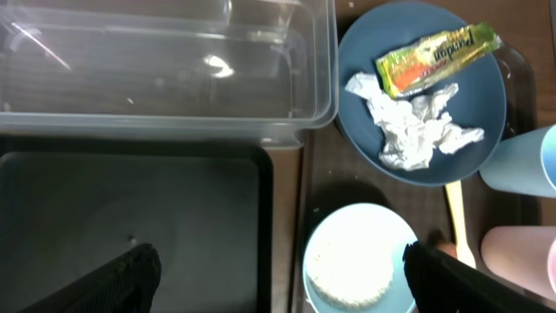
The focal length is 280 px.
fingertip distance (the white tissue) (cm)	26.4
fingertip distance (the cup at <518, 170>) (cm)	31.4
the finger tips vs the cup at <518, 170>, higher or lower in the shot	lower
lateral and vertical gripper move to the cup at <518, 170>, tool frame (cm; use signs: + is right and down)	[24.6, 6.8]
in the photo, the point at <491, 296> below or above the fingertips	below
